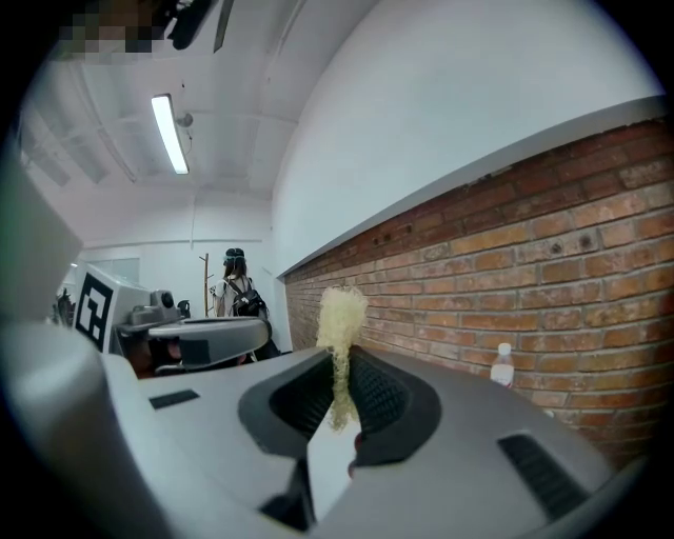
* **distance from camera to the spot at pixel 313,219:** 104.6 cm
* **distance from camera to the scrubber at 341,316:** 9.9 cm
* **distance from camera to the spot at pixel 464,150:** 26.8 cm
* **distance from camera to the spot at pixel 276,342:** 246.9 cm
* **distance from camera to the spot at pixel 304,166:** 120.3 cm
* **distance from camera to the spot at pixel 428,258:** 52.9 cm
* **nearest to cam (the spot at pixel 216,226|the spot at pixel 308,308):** The spot at pixel 308,308
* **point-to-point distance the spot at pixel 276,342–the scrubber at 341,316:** 291.2 cm
